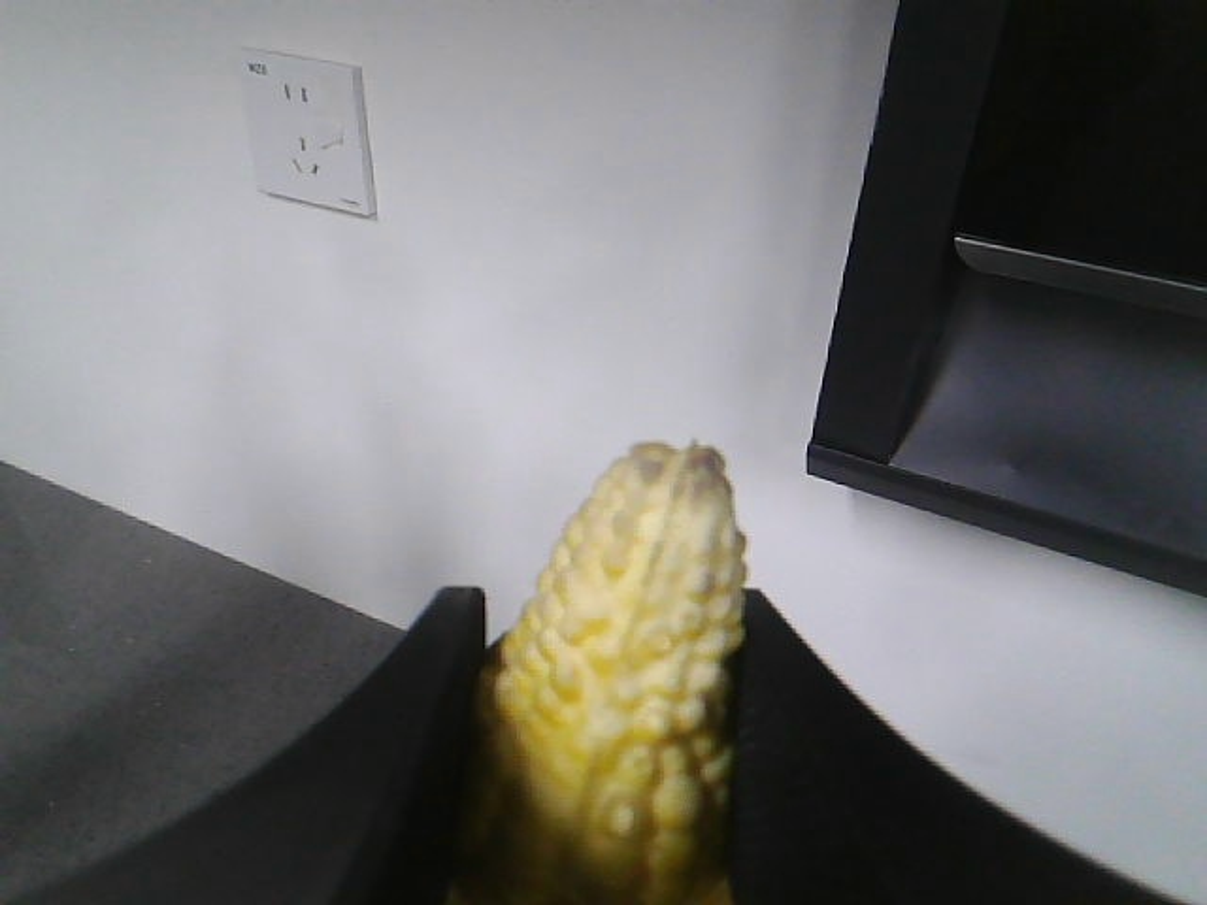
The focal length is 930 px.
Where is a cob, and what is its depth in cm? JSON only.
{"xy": [596, 802], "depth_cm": 8.3}
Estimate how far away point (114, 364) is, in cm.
77.7
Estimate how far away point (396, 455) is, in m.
0.68
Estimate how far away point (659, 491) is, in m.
0.10
